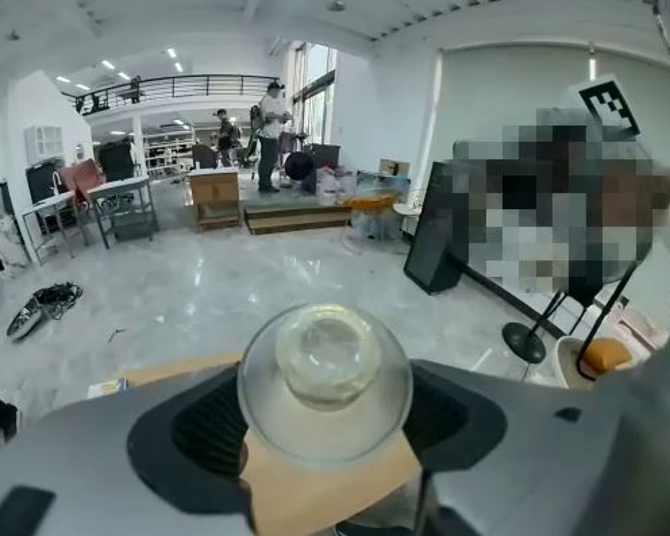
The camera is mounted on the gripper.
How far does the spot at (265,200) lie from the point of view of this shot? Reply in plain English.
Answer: Its depth is about 2.91 meters.
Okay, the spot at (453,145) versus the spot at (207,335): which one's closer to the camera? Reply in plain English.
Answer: The spot at (207,335) is closer.
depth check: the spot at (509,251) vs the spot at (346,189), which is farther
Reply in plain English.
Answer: The spot at (346,189).
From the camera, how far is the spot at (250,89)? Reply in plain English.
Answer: It's 5.29 meters away.
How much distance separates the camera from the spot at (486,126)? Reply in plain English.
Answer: Around 1.62 meters.
